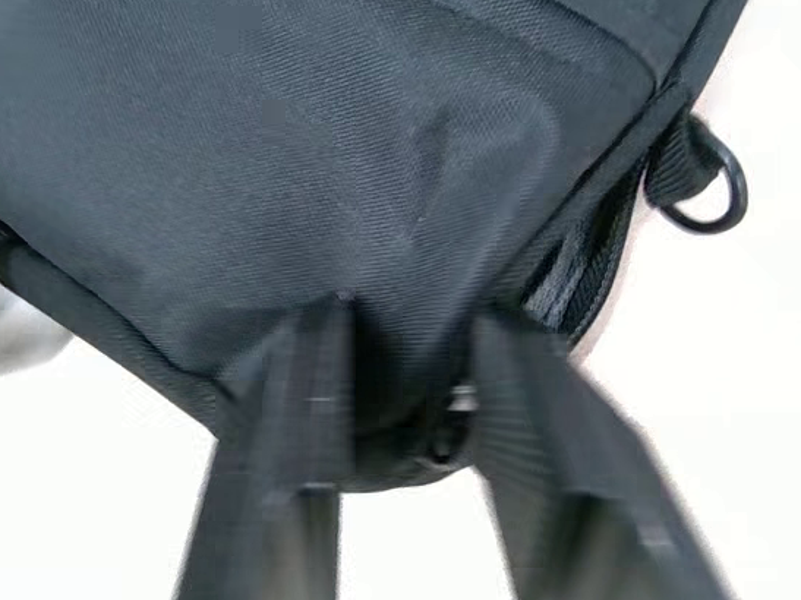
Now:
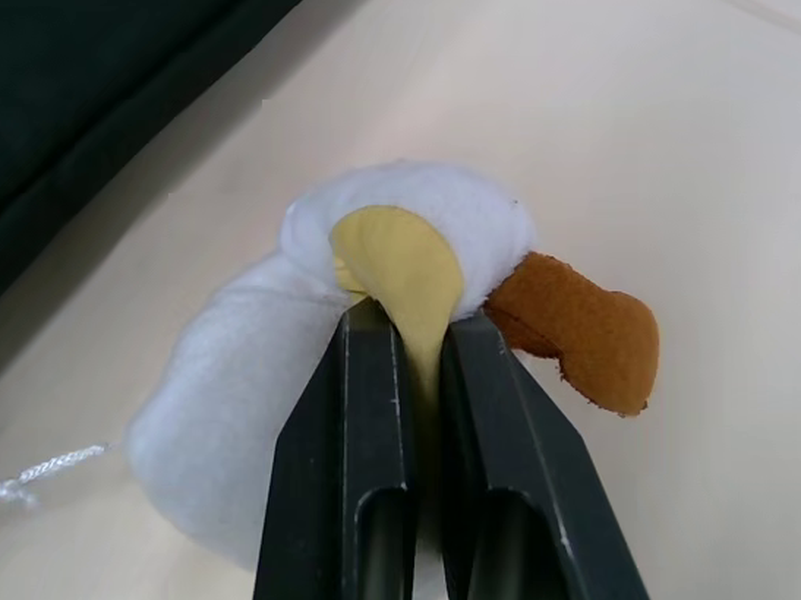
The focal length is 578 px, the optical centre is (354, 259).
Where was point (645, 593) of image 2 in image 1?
on the gripper
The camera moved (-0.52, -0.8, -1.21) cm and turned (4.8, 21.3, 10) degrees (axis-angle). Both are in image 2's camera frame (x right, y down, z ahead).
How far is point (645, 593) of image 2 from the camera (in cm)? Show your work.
In image 1: it moves with the camera, so can't triangulate
Estimated depth ≈ 5.3 cm
